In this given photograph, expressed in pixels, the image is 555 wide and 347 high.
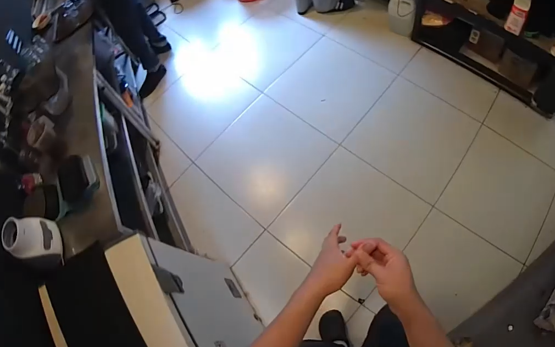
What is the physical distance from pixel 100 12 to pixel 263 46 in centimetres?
122.1

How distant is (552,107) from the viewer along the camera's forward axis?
4.537 feet

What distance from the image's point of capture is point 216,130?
189.2 cm

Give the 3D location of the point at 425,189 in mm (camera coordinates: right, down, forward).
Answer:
(713, 95, 1533)

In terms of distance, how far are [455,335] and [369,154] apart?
3.200ft

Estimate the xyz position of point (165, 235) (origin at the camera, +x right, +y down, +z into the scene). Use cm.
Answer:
(-53.3, 30.8, 153.1)

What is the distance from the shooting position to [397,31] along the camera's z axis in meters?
1.836

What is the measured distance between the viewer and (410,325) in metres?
0.468

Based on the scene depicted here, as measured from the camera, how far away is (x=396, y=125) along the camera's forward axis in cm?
169.2

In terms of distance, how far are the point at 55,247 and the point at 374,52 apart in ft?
6.147

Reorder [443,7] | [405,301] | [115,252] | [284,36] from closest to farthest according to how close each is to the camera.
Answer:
[405,301]
[115,252]
[443,7]
[284,36]

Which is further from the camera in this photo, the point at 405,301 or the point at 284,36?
the point at 284,36

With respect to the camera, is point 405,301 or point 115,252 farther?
point 115,252

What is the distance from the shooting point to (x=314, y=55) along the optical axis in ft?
6.367

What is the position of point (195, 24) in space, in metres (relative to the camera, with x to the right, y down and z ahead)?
(-0.641, -1.081, 2.302)

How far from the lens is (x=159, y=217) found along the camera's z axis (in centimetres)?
155.6

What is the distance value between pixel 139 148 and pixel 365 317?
1.401m

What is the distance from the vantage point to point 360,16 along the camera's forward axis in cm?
196.9

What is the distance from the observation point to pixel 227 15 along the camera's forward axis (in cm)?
228.3

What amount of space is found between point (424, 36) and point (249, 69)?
111.1 cm

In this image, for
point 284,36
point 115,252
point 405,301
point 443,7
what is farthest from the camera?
point 284,36

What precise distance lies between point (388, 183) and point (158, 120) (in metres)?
1.409

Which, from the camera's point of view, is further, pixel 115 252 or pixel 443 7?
pixel 443 7
